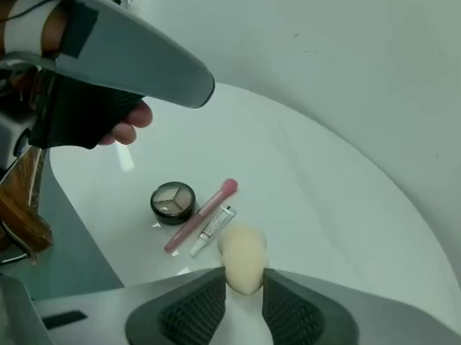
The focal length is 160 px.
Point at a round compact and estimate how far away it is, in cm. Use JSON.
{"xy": [171, 201], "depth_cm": 17.0}
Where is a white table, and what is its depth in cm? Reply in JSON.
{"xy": [356, 190], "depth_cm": 27.1}
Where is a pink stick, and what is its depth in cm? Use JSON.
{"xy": [200, 217], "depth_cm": 17.8}
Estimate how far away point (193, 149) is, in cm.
24.6
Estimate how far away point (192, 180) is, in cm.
21.0
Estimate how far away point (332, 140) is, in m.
0.375
